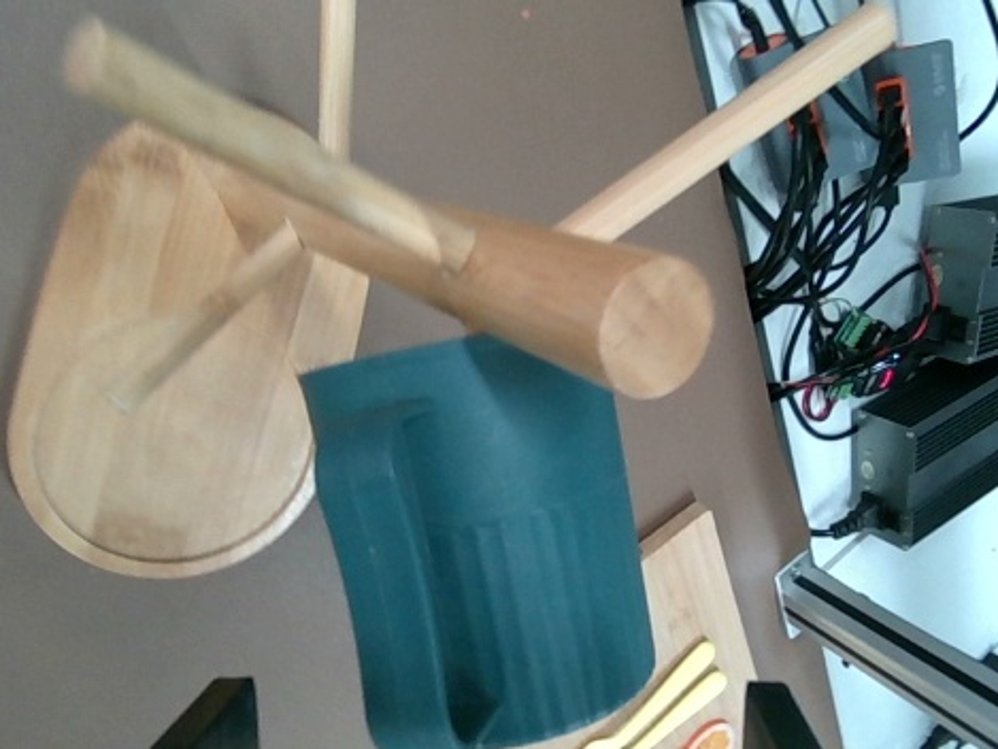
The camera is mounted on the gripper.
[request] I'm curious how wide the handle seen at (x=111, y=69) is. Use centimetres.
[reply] 1.0 centimetres
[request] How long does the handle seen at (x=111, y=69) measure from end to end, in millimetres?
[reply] 75 millimetres
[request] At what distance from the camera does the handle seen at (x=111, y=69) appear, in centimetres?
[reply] 11.6 centimetres
